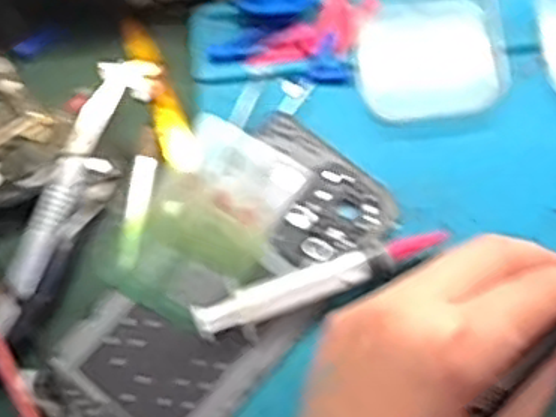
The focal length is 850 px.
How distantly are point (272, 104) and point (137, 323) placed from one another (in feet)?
0.369

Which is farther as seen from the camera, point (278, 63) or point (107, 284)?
point (278, 63)

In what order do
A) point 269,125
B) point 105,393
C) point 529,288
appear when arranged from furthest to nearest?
point 269,125 → point 105,393 → point 529,288

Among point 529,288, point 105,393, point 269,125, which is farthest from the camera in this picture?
point 269,125

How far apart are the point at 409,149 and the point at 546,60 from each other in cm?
7.4

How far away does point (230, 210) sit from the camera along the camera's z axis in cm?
36.1

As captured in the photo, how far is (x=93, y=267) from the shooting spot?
361 millimetres

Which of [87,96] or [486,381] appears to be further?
[87,96]

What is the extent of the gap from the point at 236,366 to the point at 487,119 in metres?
0.154

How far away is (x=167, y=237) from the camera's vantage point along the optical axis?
1.173 ft

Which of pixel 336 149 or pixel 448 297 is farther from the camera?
pixel 336 149

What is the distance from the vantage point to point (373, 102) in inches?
15.03

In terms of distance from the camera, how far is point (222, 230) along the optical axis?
35.8cm

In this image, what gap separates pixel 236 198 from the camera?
363 mm

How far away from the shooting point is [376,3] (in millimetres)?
395

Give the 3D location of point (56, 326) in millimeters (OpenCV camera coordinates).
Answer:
(-90, 48, 349)

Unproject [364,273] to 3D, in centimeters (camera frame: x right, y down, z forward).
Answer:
(3.5, 2.6, 34.1)

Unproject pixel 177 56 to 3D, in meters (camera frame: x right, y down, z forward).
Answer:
(-0.047, -0.072, 0.405)

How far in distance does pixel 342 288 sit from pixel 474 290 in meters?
0.072

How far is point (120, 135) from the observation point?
0.387 metres

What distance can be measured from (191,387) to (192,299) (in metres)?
0.036

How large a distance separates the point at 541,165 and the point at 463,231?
0.156 ft

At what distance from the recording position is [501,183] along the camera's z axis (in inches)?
14.30
